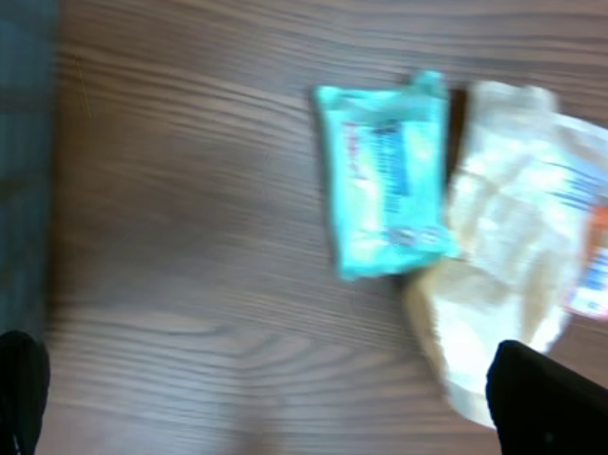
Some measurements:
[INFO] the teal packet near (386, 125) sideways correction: Right by 7.4 centimetres
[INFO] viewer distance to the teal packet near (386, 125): 28.7 centimetres
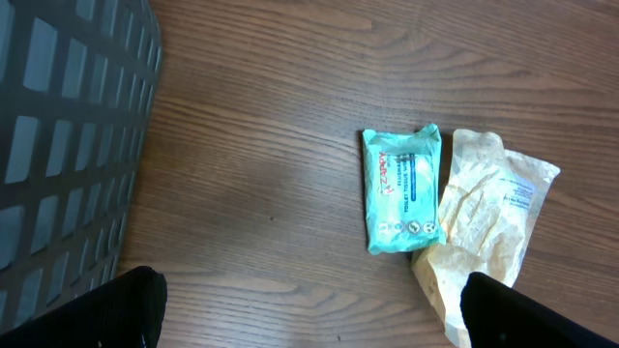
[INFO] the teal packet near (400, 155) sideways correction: Right by 8.8 centimetres
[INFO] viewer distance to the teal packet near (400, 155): 30.9 centimetres
